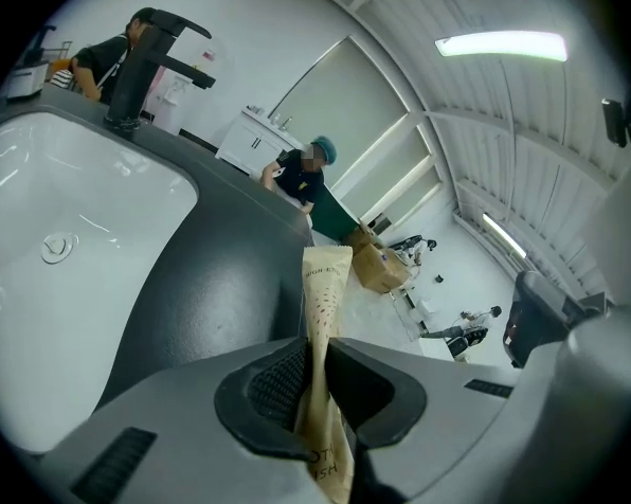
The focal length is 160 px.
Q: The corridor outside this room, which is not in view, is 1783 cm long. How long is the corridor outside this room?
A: The corridor is 1783 cm long.
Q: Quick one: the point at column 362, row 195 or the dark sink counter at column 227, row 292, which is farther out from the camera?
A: The point at column 362, row 195.
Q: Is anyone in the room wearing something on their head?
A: Yes, a blue-green cap.
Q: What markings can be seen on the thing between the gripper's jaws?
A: It has small dark reddish specks and some printed lettering.
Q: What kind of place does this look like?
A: A large white workshop-like room.
